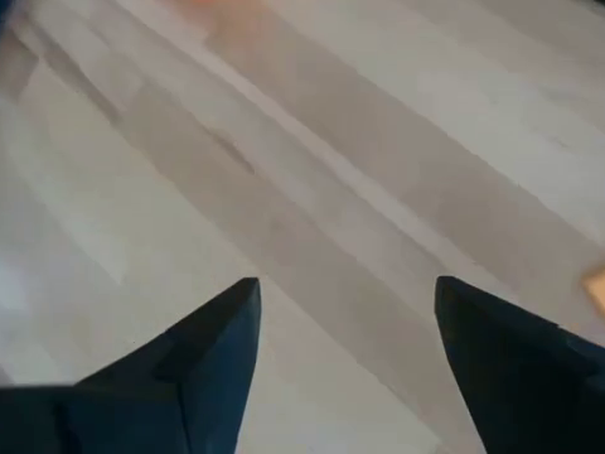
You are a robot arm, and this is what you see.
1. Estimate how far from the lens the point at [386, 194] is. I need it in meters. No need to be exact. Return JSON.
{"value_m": 0.25}
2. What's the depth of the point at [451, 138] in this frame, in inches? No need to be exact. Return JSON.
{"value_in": 9}
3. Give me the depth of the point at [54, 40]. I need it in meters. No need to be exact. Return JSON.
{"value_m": 0.35}
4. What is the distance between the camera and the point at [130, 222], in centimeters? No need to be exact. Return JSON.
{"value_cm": 32}
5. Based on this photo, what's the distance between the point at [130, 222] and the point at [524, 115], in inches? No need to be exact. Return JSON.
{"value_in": 11}
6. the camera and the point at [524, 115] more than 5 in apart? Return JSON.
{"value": true}
